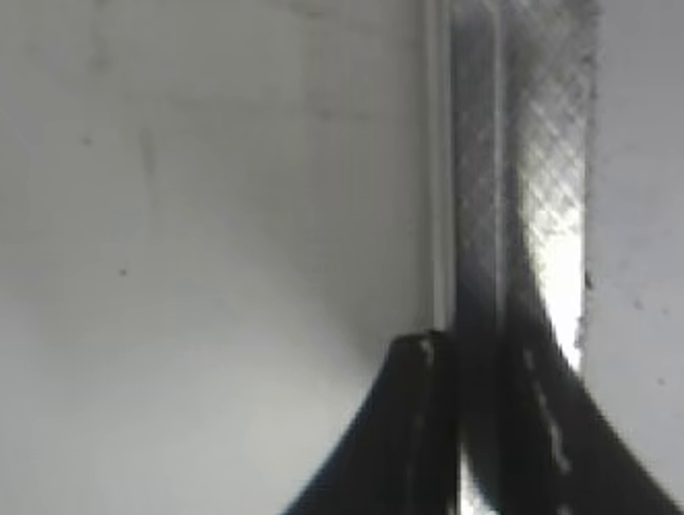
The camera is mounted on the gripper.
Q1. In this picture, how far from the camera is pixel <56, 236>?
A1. Around 0.123 m.

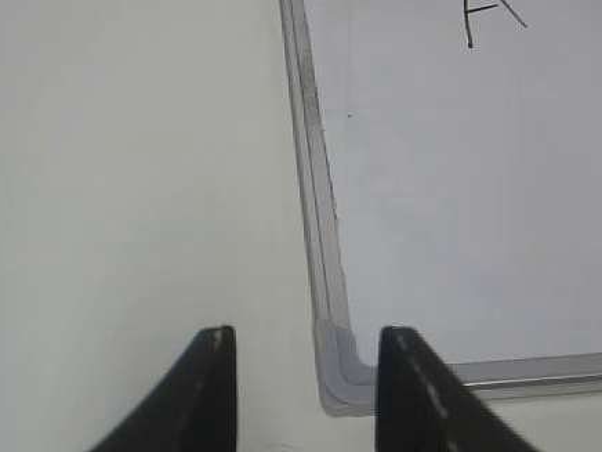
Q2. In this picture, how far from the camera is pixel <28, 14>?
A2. Around 0.553 m.

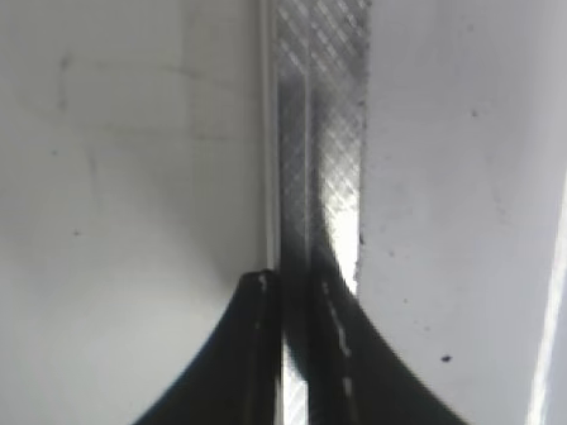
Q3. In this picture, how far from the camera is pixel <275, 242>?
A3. Around 0.124 m.

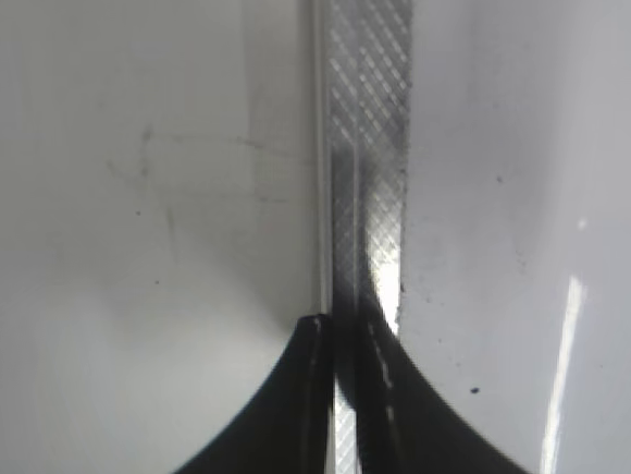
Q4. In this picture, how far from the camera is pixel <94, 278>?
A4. Around 0.119 m.

